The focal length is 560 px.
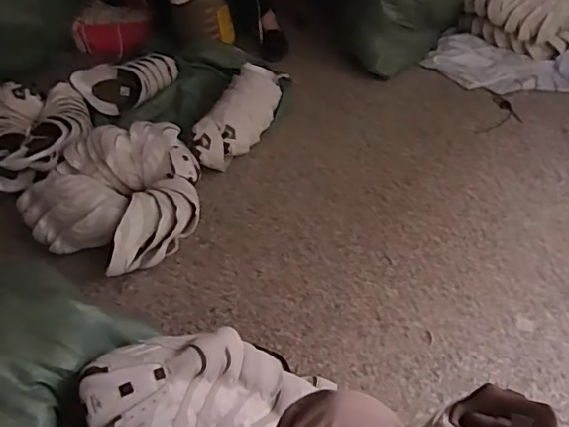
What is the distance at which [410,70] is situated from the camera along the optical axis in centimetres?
173.3

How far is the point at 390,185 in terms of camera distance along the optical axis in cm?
136.4

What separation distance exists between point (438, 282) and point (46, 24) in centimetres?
147.6

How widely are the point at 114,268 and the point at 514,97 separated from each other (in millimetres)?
1173

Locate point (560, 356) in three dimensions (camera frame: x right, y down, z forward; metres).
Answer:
(0.478, 0.248, 0.969)

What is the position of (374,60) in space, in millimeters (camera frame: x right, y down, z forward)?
(275, -470, 1717)

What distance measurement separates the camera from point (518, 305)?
3.494 ft

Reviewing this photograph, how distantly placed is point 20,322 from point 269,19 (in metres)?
1.42

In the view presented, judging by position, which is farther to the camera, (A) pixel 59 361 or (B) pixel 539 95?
(B) pixel 539 95

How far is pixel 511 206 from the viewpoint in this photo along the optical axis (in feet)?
4.19

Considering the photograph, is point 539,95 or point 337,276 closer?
point 337,276

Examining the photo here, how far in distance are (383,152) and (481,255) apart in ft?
1.34

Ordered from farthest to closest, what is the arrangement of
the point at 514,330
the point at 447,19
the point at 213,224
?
the point at 447,19, the point at 213,224, the point at 514,330

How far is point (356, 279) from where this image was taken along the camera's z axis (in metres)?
1.15

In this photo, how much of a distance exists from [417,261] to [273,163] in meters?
0.47

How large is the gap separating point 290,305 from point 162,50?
104.6cm

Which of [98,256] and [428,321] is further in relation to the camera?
[98,256]

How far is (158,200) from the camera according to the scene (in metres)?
1.19

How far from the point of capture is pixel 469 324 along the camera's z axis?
1050 mm

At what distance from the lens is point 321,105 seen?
5.433ft

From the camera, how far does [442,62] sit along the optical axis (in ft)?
5.73

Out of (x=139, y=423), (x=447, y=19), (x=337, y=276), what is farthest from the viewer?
(x=447, y=19)

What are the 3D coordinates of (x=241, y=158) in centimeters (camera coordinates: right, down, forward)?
(-11.4, -14.6, 148.5)
